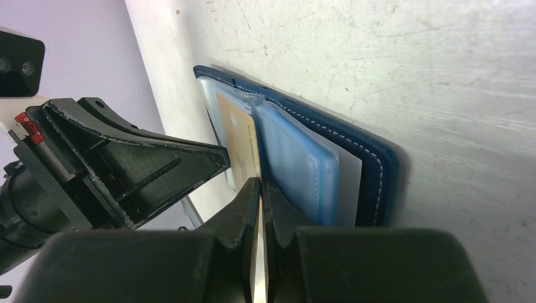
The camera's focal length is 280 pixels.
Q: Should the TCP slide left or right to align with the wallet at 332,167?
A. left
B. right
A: B
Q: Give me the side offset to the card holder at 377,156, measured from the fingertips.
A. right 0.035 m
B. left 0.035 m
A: A
